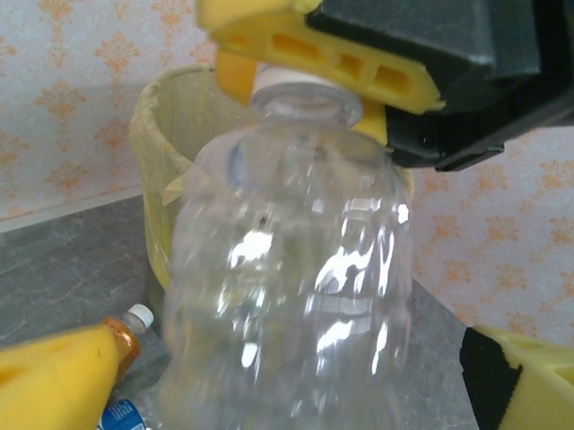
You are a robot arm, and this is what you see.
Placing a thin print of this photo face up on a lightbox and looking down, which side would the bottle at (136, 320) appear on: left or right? left
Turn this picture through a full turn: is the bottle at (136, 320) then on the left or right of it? left
